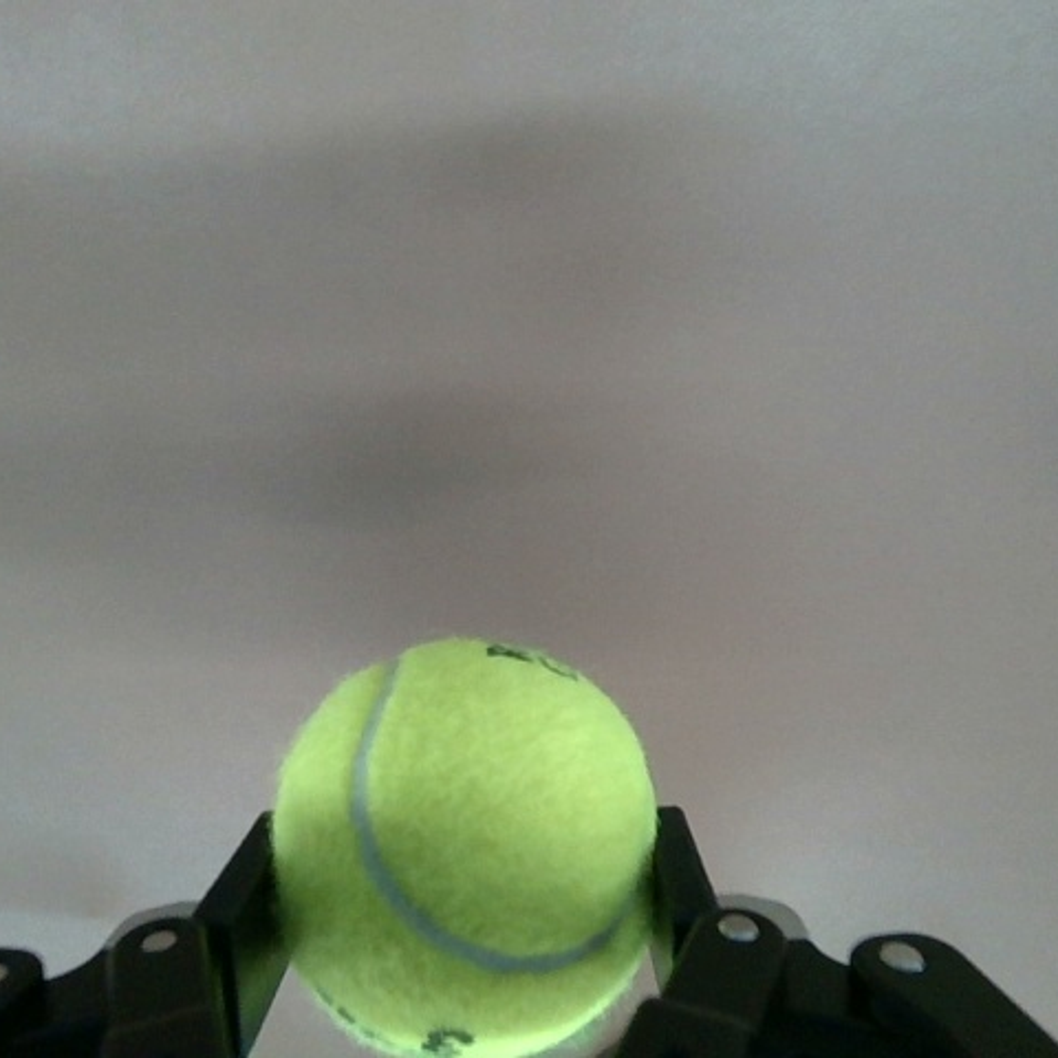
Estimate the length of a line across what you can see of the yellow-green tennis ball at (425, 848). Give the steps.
Actual span ~ 5.6 cm
Endpoints: (274, 848), (651, 848)
Span in pixels = 651 - 274 = 377 px
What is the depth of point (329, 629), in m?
0.470
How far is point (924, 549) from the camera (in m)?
0.393
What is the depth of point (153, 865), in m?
0.592
